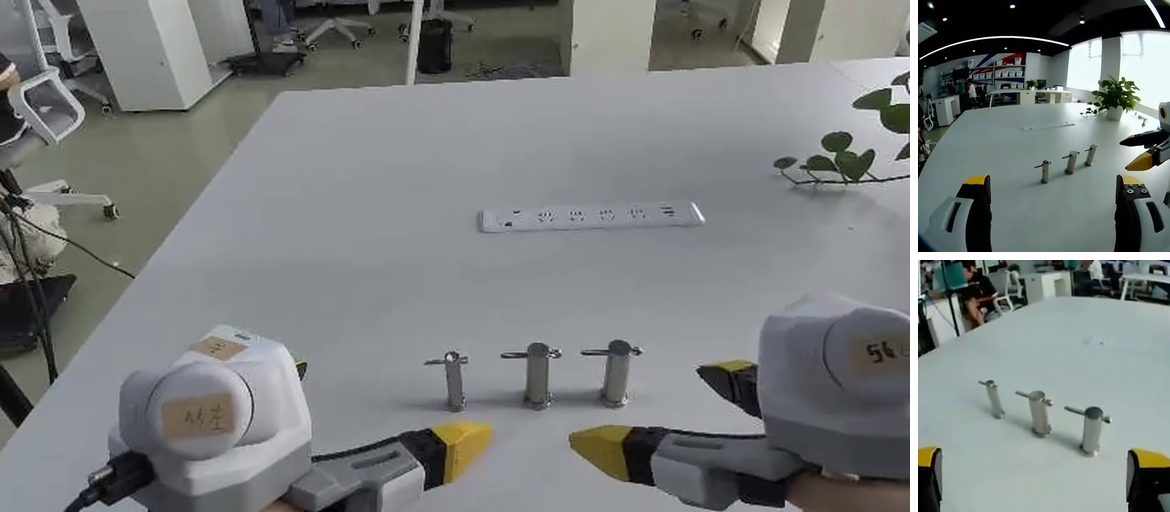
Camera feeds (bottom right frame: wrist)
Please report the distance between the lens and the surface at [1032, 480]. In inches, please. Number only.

8.0

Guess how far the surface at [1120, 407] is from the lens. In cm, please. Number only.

28.7

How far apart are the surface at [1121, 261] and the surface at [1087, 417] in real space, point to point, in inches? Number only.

215.4

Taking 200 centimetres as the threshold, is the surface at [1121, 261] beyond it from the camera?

yes

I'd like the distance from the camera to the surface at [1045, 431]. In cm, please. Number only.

25.4

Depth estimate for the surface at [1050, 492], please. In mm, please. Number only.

190

